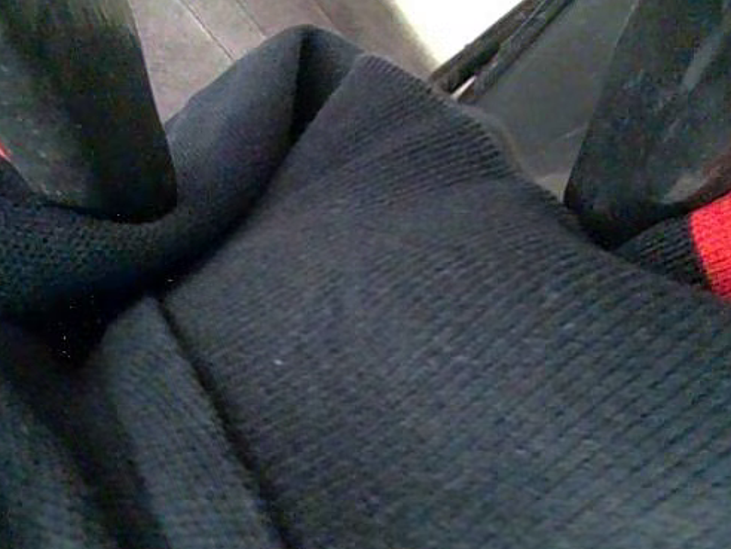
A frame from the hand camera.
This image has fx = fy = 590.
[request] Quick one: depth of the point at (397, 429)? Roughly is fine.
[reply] Its depth is about 0.06 metres.
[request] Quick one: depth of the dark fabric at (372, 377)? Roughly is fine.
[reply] Its depth is about 0.06 metres.
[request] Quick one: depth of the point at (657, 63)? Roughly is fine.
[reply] Its depth is about 0.07 metres.
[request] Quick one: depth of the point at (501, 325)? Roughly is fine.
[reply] Its depth is about 0.06 metres.
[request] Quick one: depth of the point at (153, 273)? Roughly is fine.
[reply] Its depth is about 0.08 metres.
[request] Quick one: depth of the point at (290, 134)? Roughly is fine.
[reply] Its depth is about 0.11 metres.
